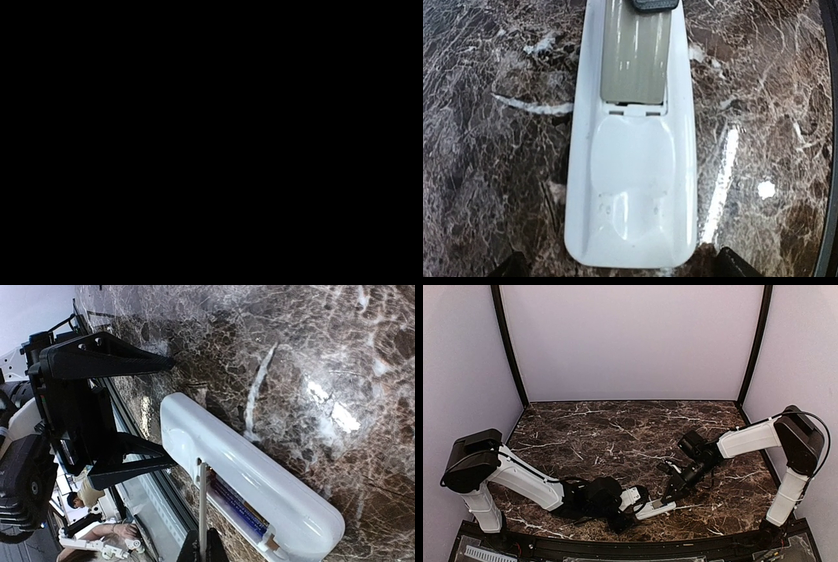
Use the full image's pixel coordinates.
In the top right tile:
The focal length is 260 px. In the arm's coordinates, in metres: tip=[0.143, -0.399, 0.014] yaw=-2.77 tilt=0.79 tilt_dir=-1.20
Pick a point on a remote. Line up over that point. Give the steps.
Remote: at (631, 172)
Spot straight below the gripper: (622, 266)
Offset right in the image ≈ 0.003 m
Offset up in the image ≈ 0.035 m
Image right, in the arm's axes = (cos(yaw), sin(yaw)) = (cos(-2.77), sin(-2.77)) = (-0.932, -0.363)
Image up, in the arm's axes = (-sin(yaw), cos(yaw)) = (0.363, -0.932)
Move = offset right * image right + offset up * image up = 0.003 * (-0.932, -0.363) + 0.035 * (0.363, -0.932) = (0.010, -0.034) m
Goal = tip + move = (0.143, -0.399) + (0.010, -0.034) = (0.153, -0.433) m
Distance to move = sqrt(0.010^2 + (-0.034)^2) = 0.035 m
Already lined up (within 0.02 m)? 0.035 >= 0.02, so no
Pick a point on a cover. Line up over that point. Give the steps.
Cover: at (637, 57)
Spot straight below the gripper: (622, 266)
Offset right in the image ≈ 0.006 m
Offset up in the image ≈ 0.072 m
Image right, in the arm's axes = (cos(yaw), sin(yaw)) = (cos(-2.77), sin(-2.77)) = (-0.932, -0.363)
Image up, in the arm's axes = (-sin(yaw), cos(yaw)) = (0.363, -0.932)
Move = offset right * image right + offset up * image up = 0.006 * (-0.932, -0.363) + 0.072 * (0.363, -0.932) = (0.021, -0.069) m
Goal = tip + move = (0.143, -0.399) + (0.021, -0.069) = (0.164, -0.468) m
Distance to move = sqrt(0.021^2 + (-0.069)^2) = 0.072 m
Already lined up (within 0.02 m)? 0.072 >= 0.02, so no
